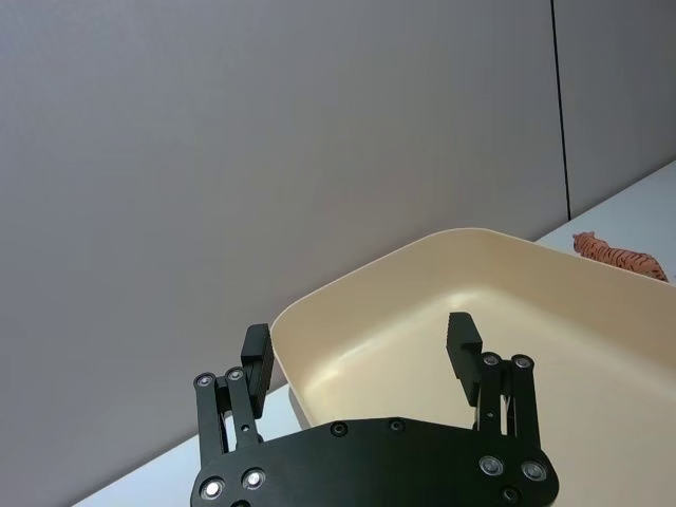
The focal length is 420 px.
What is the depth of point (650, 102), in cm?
60.1
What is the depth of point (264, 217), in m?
0.36
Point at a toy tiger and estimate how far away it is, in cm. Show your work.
Pixel: (587, 245)
Edges: (573, 239), (660, 266)
Span in pixels = √((660 - 573)² + (266 - 239)²) = 91 px
Physical span ≈ 8.1 cm
Depth = focal length × physical span / span in pixels = 420 × 8.1 / 91 = 37.4 cm
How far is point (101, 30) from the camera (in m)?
0.27
